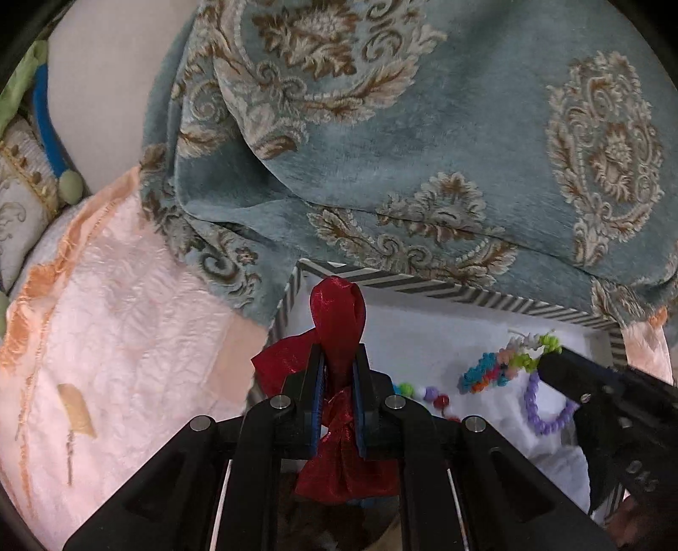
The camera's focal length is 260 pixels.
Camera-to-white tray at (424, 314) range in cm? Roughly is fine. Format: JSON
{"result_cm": 18}
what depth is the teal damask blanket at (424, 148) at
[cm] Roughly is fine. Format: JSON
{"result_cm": 17}
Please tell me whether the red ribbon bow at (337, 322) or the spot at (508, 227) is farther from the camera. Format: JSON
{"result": "spot at (508, 227)"}
